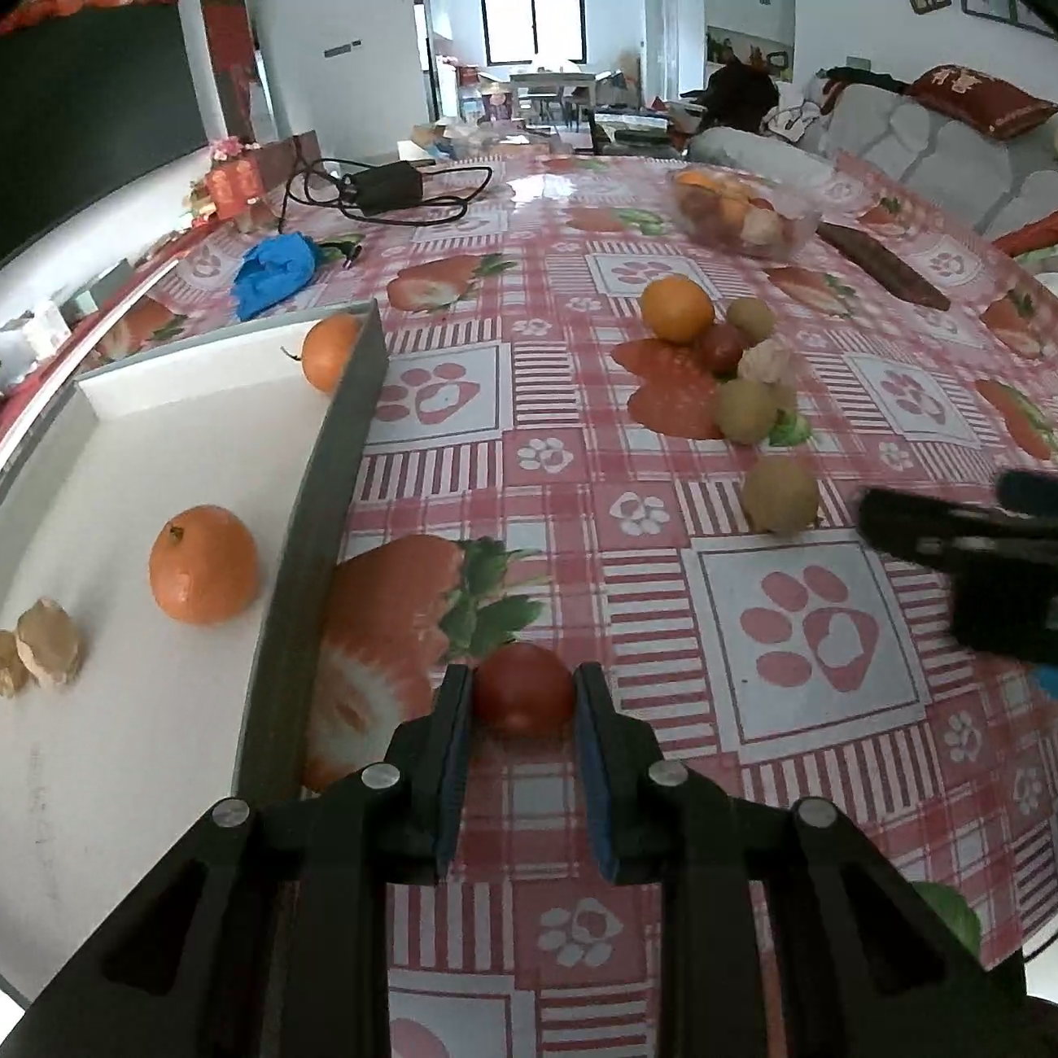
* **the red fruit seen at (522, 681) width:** 0.9 inches.
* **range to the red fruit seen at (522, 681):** 4.3 inches.
